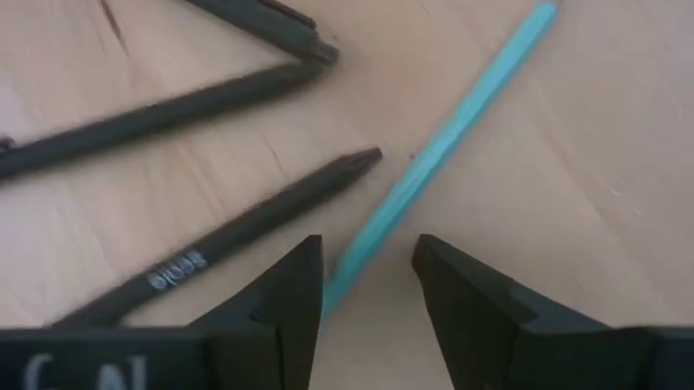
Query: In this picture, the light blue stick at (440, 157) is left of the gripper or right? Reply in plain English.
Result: My answer: right.
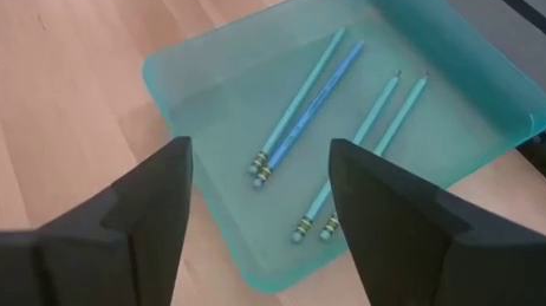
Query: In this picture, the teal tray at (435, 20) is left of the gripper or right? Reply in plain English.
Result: My answer: right.
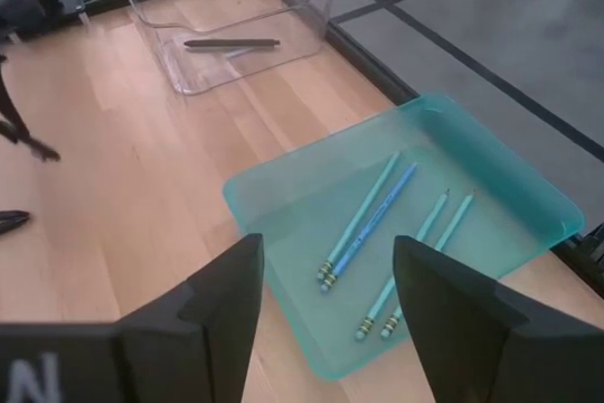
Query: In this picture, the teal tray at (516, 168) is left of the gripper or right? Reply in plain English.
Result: My answer: right.
